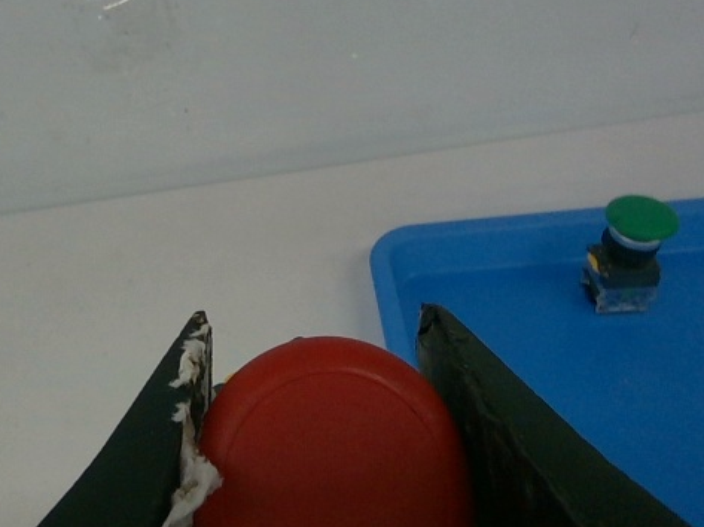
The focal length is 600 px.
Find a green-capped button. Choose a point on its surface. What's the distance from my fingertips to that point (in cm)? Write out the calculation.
Where the fingertips would meet: pixel (319, 336), depth ≈ 10.0 cm
Green-capped button: pixel (643, 219), depth ≈ 35.3 cm
Forward = object depth - fingertip depth = 35.3 - 10.0 = 25.3 cm
Right of the fingertips ≈ 21.3 cm
Down from the fingertips ≈ -1.2 cm
Distance = sqrt(forward^2 + right^2 + down^2) = sqrt(25.3^2 + 21.3^2 + (-1.2)^2) = 33.1 cm
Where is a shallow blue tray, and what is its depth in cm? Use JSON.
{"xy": [636, 380], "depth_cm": 35.6}
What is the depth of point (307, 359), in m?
0.081
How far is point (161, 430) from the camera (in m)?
0.068
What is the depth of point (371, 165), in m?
0.557
